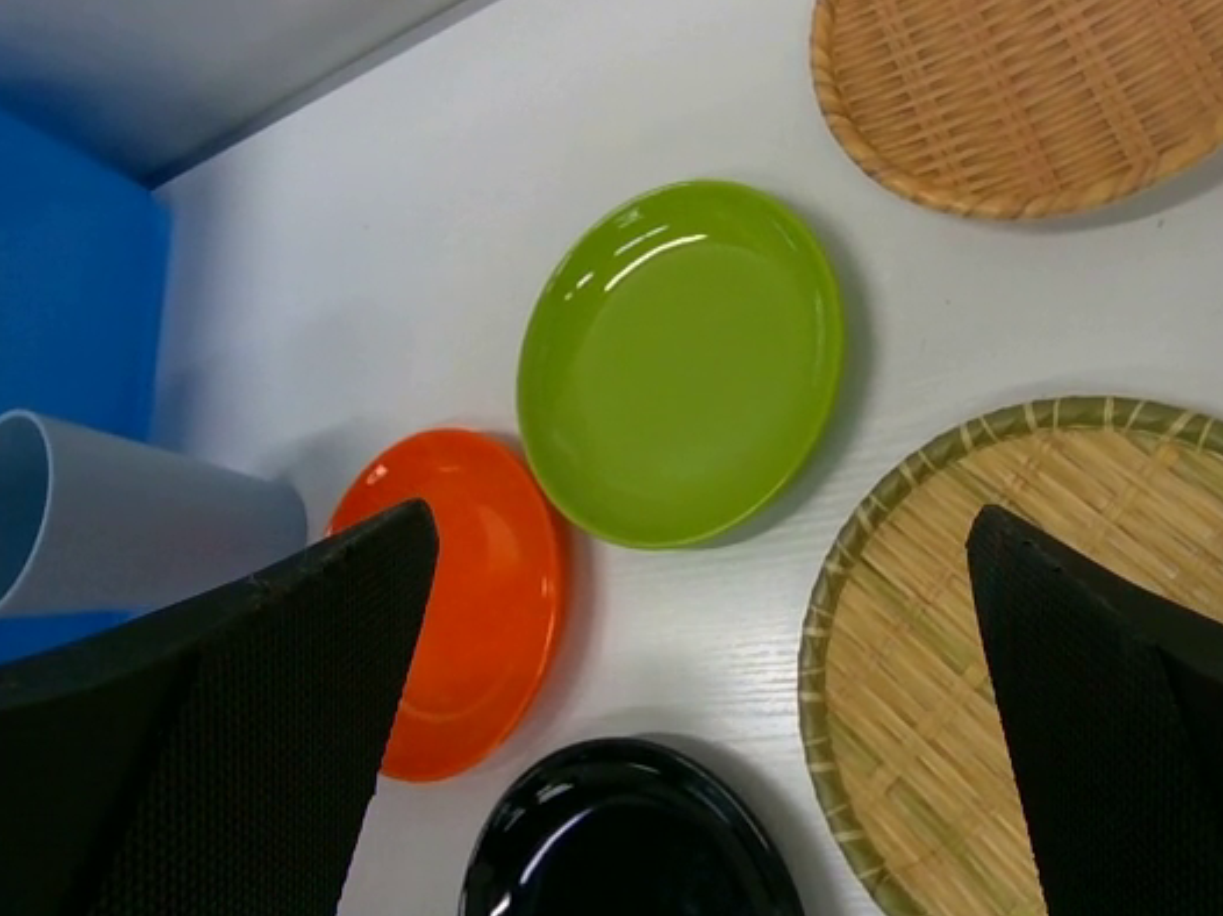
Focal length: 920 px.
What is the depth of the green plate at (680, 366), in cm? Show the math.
Real size ≈ 14.7 cm
Edge pixels: (681, 184), (681, 542)
Apparent size = 542 − 184 = 358 px
Depth = focal length × real size ÷ apparent size = 920 × 14.7 ÷ 358 = 37.8 cm
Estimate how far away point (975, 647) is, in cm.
29.0
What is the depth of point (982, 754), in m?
0.282
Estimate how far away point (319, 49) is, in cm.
54.9
